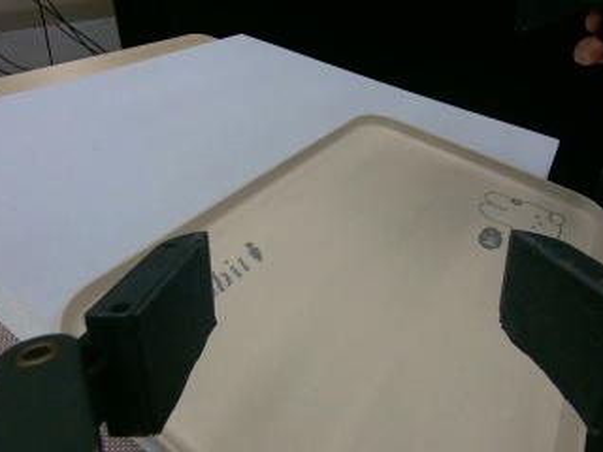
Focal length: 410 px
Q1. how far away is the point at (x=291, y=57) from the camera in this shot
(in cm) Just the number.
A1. 61.6

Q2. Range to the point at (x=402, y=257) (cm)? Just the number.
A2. 30.4

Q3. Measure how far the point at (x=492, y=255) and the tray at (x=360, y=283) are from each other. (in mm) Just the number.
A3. 117

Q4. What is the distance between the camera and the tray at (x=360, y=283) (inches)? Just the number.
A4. 11.0

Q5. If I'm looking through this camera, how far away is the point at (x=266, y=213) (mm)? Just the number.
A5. 325

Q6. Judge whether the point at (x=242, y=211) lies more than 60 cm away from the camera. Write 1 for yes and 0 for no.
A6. 0

